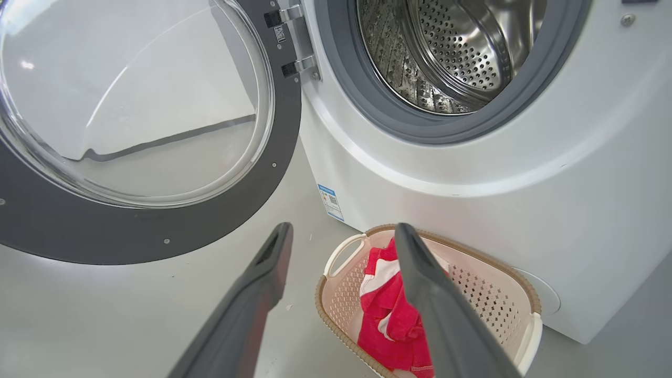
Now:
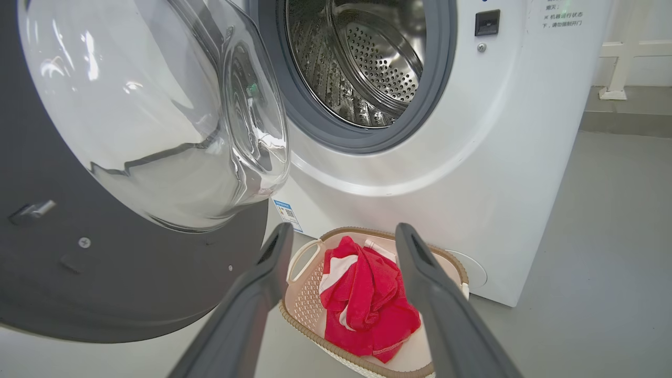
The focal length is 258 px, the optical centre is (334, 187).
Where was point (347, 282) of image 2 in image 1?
[393, 289]
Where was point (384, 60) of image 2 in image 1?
[459, 36]
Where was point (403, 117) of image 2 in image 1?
[491, 105]
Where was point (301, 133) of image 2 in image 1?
[356, 112]
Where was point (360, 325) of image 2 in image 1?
[402, 337]
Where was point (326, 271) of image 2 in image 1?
[370, 271]
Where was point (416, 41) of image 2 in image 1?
[502, 15]
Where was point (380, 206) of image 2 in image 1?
[439, 206]
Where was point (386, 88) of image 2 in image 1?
[456, 70]
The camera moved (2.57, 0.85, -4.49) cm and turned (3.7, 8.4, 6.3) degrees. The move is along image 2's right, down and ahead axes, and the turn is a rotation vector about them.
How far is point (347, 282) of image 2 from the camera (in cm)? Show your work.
In image 1: (393, 289)
Lens distortion: small
Corrected for the turn = (393, 289) rotated by (-3.7, -8.4, -6.3) degrees = (367, 301)
Parallax in x = 367 - 347 = 20 px
Pixels from centre = 367 - 334 = 33 px
Depth = (focal length * move right - pixels from centre * move ahead) / parallax = (258 * 2.57 - 33 * (-4.49)) / 20 = (663.06 - (-148.17)) / 20 = 811.23 / 20 = 40.6 cm
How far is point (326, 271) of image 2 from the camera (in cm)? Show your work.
In image 1: (370, 271)
Lens distortion: small
Corrected for the turn = (370, 271) rotated by (-3.7, -8.4, -6.3) degrees = (342, 286)
Parallax in x = 342 - 326 = 16 px
Pixels from centre = 342 - 334 = 8 px
Depth = (focal length * move right - pixels from centre * move ahead) / parallax = (258 * 2.57 - 8 * (-4.49)) / 16 = (663.06 - (-35.92)) / 16 = 698.98 / 16 = 43.7 cm
